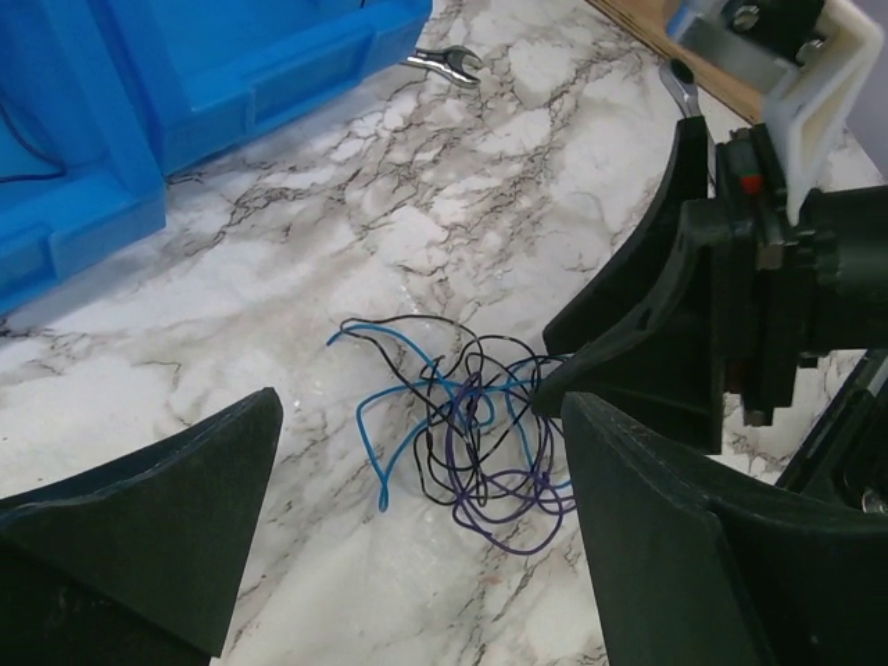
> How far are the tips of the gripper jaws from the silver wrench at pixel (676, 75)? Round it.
17 inches.
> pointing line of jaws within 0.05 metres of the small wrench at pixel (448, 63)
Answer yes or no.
yes
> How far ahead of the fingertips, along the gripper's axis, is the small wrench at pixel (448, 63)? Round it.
Around 11 inches forward.
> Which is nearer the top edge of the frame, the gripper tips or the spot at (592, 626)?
The gripper tips are nearer the top of the frame than the spot at (592, 626).
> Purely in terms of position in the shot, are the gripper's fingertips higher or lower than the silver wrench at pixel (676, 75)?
In the shot, the gripper's fingertips appear lower than the silver wrench at pixel (676, 75).
